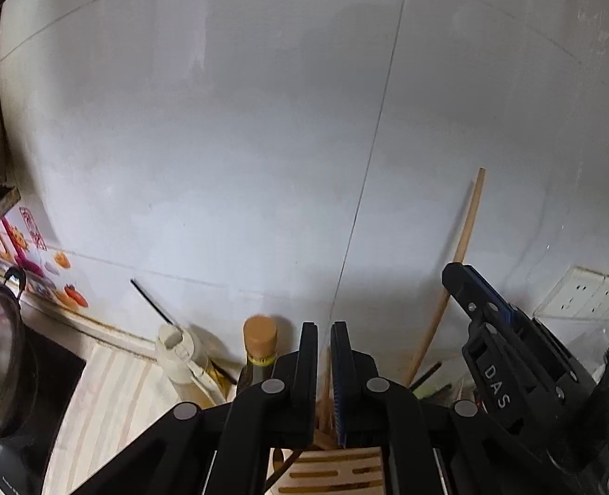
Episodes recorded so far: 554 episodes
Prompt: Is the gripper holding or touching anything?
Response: The gripper's jaws don't clearly hold anything, though a slotted holder and utensils are just behind them.

Prompt: From the camera, how far is the point at (343, 492) in centimetres? Number only.
Response: 16.7

Prompt: Now determine: point (386, 82) or point (258, 166), which is farther from the camera?
Response: point (258, 166)

Prompt: From the camera, how far is point (247, 295) in centimetres? Number only.
Response: 28.9

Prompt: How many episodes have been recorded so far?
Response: So far, 554 episodes have been recorded.

Prompt: Given point (402, 202) and point (278, 83), return the one farther from the camera.
Response: point (402, 202)

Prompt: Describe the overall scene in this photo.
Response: A black gripper reaches over a kitchen counter against a pale, glossy wall. Near the wall are a bottle with an orange-brown cap, a cream-coloured container and a slotted holder with long utensils in it. Part of a dark pot is at the left edge, and a white socket panel is on the wall at the right.

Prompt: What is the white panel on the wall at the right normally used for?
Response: Plugging in electrical devices.

